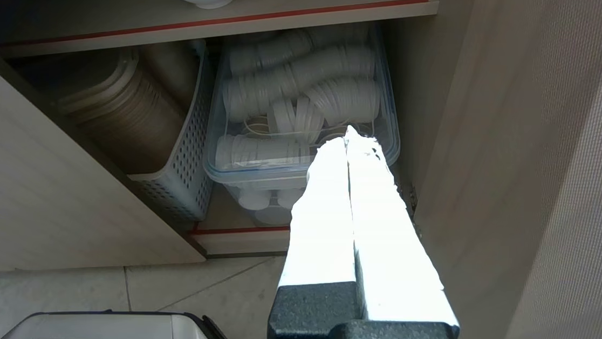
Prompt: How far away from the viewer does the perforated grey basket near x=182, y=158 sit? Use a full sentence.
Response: The estimated depth of the perforated grey basket near x=182, y=158 from the camera is 60.9 cm.

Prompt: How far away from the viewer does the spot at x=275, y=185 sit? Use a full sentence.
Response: The estimated depth of the spot at x=275, y=185 from the camera is 53.9 cm.

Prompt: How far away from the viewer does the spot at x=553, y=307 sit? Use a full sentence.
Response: The estimated depth of the spot at x=553, y=307 from the camera is 19.8 cm.

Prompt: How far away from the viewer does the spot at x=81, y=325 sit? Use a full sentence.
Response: The estimated depth of the spot at x=81, y=325 from the camera is 48.8 cm.

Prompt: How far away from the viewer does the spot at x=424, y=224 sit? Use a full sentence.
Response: The estimated depth of the spot at x=424, y=224 from the camera is 48.6 cm.

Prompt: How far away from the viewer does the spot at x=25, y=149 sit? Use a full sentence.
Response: The estimated depth of the spot at x=25, y=149 from the camera is 37.9 cm.

